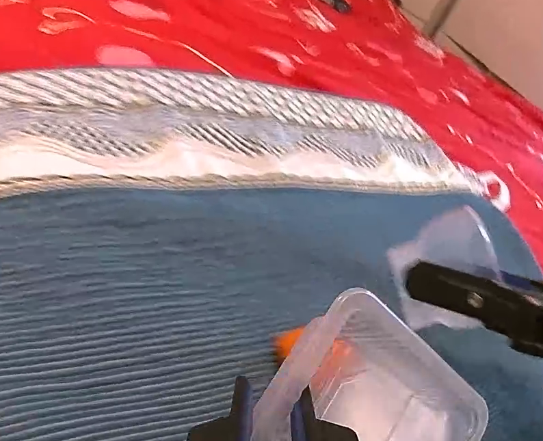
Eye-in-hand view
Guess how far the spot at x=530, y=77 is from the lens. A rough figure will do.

It's roughly 157 cm from the lens.

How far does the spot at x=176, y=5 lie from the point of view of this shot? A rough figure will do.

Depth: 61 cm.

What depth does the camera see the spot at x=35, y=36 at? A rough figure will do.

It's about 39 cm away.

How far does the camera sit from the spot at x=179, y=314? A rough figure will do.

22 cm, roughly.

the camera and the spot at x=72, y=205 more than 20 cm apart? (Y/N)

Y

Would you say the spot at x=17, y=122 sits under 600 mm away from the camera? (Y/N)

Y

